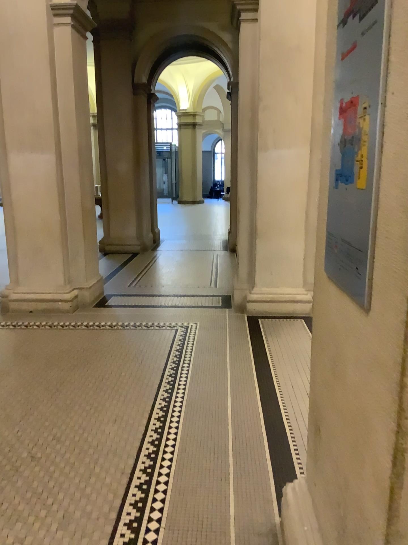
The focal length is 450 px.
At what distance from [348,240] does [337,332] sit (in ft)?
0.99

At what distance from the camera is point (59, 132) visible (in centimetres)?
482

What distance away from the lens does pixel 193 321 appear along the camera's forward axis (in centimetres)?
462

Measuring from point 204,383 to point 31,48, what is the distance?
377cm

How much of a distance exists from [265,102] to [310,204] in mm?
1169

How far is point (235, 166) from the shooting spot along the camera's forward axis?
4.95 m

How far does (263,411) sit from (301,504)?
3.86ft

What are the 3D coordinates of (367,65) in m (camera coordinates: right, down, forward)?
(0.38, -0.46, 1.05)

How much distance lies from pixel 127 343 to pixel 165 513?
2138 mm

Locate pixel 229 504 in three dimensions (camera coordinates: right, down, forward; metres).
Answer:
(0.12, 1.09, 2.08)

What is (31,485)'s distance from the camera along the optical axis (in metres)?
2.20

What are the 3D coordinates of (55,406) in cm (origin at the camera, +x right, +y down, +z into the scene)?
(-96, 91, 294)

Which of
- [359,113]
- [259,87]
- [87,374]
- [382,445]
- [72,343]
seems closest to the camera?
[382,445]

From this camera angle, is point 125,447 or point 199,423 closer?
point 125,447

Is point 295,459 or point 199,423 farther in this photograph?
point 199,423

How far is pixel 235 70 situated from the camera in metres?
4.69

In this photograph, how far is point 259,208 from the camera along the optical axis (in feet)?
15.6

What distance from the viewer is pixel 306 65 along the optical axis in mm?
4562

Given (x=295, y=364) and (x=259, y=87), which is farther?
(x=259, y=87)

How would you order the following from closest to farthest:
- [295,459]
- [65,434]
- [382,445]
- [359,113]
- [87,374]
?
[382,445] < [359,113] < [295,459] < [65,434] < [87,374]

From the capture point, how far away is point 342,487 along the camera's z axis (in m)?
1.25

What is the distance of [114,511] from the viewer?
204 cm

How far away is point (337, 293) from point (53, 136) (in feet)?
13.9
